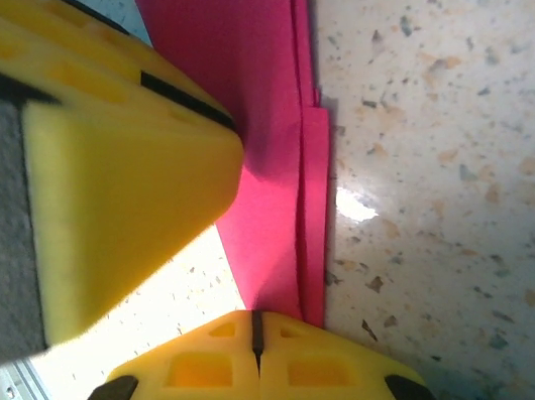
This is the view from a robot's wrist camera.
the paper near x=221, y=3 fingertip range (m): 0.07
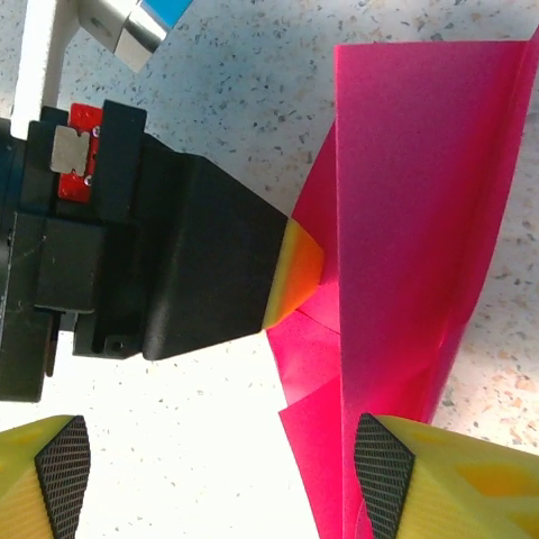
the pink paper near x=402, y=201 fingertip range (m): 0.09
